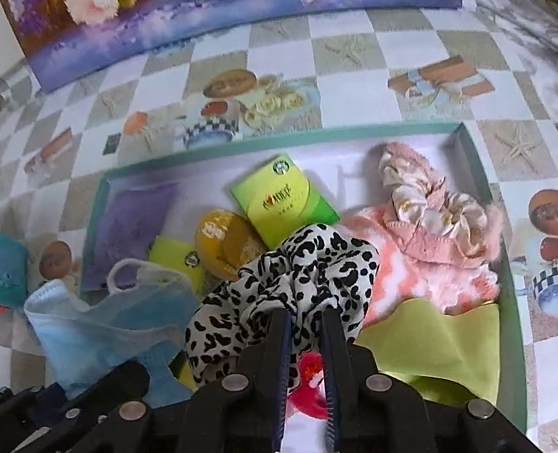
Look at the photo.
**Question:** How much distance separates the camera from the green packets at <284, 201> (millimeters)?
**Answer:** ~213 millimeters

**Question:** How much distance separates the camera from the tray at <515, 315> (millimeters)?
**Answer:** ~154 millimeters

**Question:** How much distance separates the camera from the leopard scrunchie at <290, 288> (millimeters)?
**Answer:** ~125 millimeters

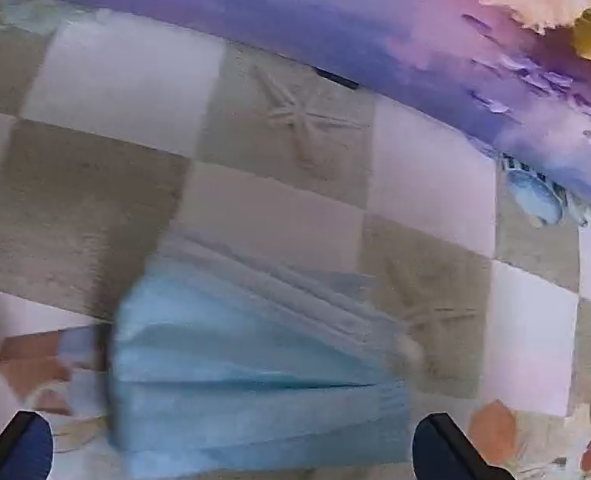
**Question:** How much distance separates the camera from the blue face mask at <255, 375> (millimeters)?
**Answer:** ~129 millimeters

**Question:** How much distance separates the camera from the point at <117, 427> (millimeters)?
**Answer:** ~122 millimeters

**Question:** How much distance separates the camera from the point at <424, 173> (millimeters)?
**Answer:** ~195 millimeters

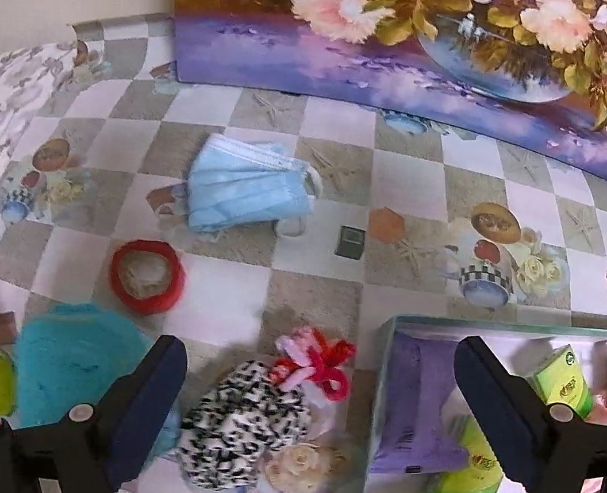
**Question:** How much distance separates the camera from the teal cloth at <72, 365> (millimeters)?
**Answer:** ~133 millimeters

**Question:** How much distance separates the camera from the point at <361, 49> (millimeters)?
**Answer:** ~278 millimeters

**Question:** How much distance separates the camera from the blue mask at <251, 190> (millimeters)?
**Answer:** ~244 millimeters

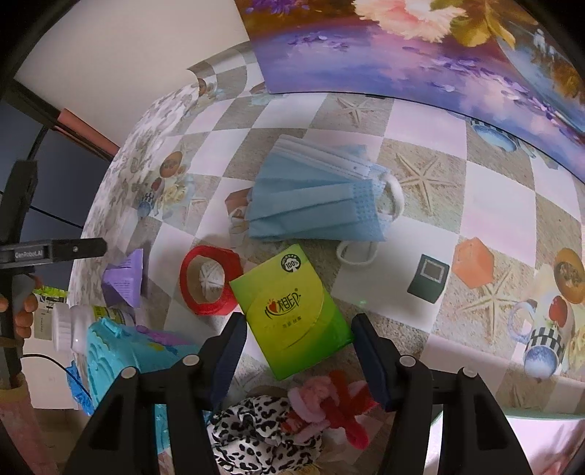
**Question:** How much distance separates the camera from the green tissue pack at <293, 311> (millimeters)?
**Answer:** ~112 millimeters

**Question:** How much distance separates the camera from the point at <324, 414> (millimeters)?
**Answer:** ~95 millimeters

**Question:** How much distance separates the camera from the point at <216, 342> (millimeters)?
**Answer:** ~87 millimeters

